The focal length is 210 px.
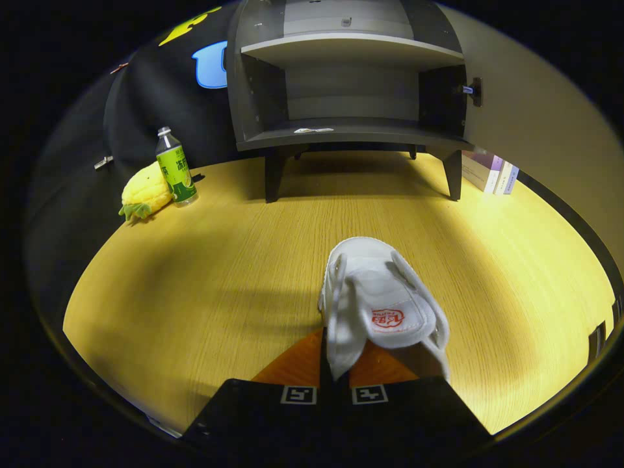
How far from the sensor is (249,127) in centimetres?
28.9

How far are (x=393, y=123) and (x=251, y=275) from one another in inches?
15.10

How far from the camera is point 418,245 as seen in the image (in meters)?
0.238

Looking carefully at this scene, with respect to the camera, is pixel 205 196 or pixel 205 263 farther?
pixel 205 196

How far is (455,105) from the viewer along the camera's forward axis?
0.229 m

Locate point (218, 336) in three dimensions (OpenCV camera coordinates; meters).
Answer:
(-0.092, 0.108, 0.166)

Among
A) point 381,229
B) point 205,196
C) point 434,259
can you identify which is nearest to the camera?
point 434,259

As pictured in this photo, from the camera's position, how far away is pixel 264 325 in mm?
175

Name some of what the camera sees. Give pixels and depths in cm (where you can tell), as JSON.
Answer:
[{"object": "dark grey shoe cabinet", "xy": [348, 84], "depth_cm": 39.9}, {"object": "yellow plush pineapple", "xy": [143, 193]}, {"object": "yellow wood-grain worktop", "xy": [208, 286], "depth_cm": 21.8}, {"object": "green-labelled bottle", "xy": [176, 169], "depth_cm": 35.7}, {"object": "white canvas shoe", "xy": [380, 302]}]

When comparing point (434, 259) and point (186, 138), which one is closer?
point (434, 259)

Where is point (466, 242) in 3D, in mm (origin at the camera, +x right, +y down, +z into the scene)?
(205, 10, 231)

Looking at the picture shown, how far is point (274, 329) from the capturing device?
17.1 cm

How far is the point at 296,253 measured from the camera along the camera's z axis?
0.248 meters

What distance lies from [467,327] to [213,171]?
665 mm

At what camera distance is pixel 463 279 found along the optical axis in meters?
0.186

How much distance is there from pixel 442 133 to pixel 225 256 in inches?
15.48

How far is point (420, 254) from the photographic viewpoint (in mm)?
225

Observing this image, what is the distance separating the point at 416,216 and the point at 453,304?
0.167m
